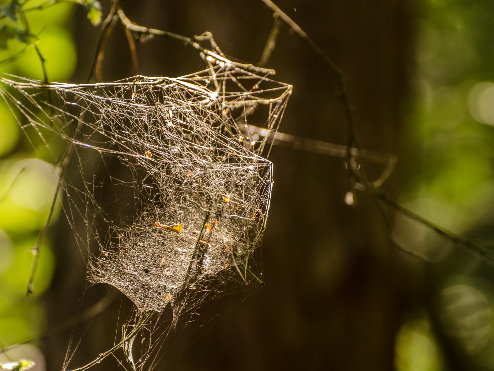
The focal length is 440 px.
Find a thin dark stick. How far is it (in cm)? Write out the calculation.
Position in the image: (271, 41)
Edges: (262, 66), (279, 17)
Size in the image = √((279 − 262)² + (66 − 17)²) = 52 px
True size ≈ 3.7 cm
Depth = focal length × true size / size in the image = 440 × 3.7 / 52 = 31.3 cm
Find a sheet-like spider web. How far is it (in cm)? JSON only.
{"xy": [160, 187], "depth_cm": 26.6}
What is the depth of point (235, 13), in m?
0.323
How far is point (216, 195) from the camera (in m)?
0.259
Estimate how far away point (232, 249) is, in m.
0.253
